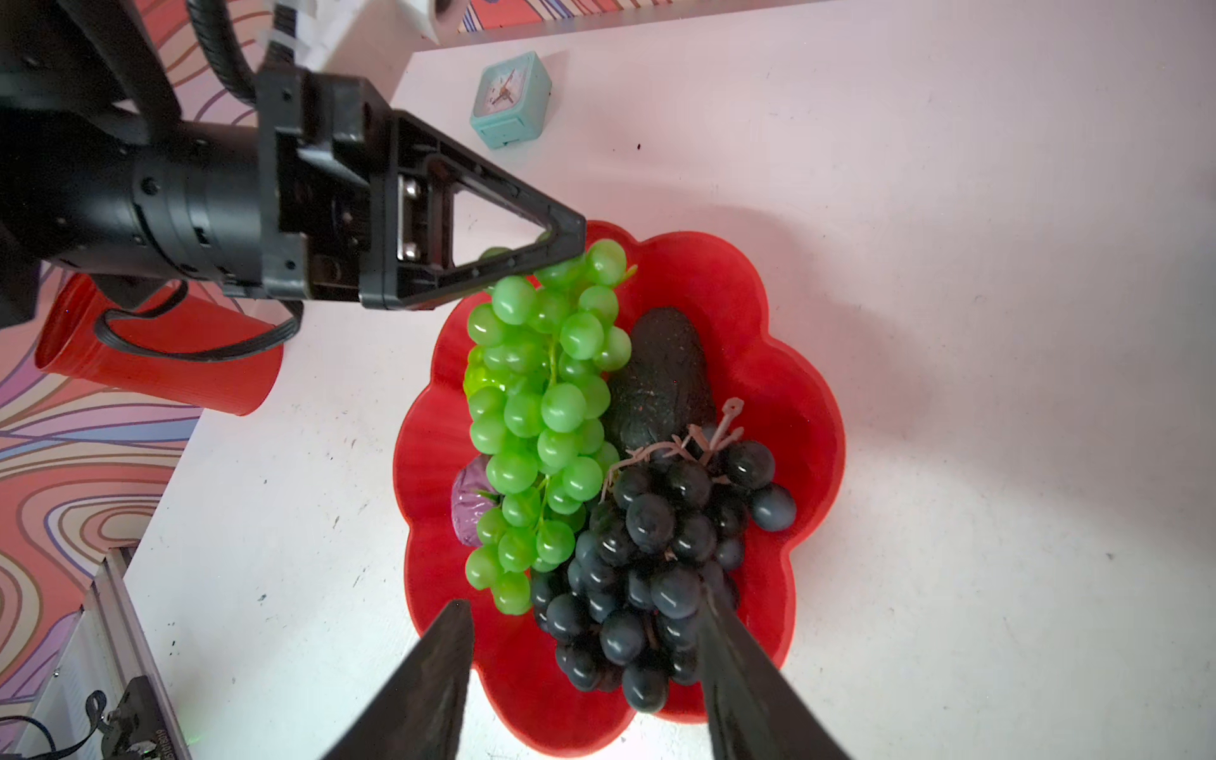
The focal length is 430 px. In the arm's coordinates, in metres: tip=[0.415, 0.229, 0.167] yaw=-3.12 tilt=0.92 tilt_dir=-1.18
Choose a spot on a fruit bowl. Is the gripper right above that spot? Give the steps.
Fruit bowl: at (694, 273)
Where the gripper would land: (682, 594)
Error right in the picture ≈ 0.010 m
Error up in the picture ≈ 0.151 m
Picture right, in the arm's axes = (cos(yaw), sin(yaw)) = (cos(-3.12), sin(-3.12)) = (-1.000, -0.022)
Picture up, in the arm's axes = (-sin(yaw), cos(yaw)) = (0.022, -1.000)
Move = error right * picture right + error up * picture up = 0.010 * (-1.000, -0.022) + 0.151 * (0.022, -1.000) = (-0.007, -0.151) m
New position = tip + move = (0.415, 0.229) + (-0.007, -0.151) = (0.408, 0.078) m
Length of the move = sqrt((-0.007)^2 + (-0.151)^2) = 0.151 m
Lined up (within 0.02 m)? 0.151 >= 0.02, so no
